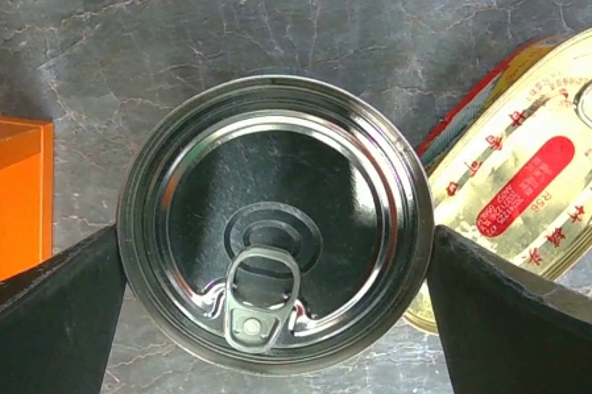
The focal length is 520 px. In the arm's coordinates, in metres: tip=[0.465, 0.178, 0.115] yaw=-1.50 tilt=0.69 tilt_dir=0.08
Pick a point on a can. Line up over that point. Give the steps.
Can: pixel (584, 116)
Spot straight below the gripper: (274, 242)
Error right in the image ≈ 0.121 m
Error up in the image ≈ 0.034 m
Image right, in the arm's axes = (cos(yaw), sin(yaw)) = (cos(-1.50), sin(-1.50)) = (0.071, -0.997)
Image up, in the arm's axes = (-sin(yaw), cos(yaw)) = (0.997, 0.071)
Move = error right × image right + error up × image up = 0.121 × (0.071, -0.997) + 0.034 × (0.997, 0.071) = (0.042, -0.118) m
Target = tip + move = (0.465, 0.178) + (0.042, -0.118) = (0.507, 0.060) m
Distance to move = √(0.042² + (-0.118)²) = 0.125 m
Lined up before moving (within 0.02 m)? 0.125 ≥ 0.02, so no
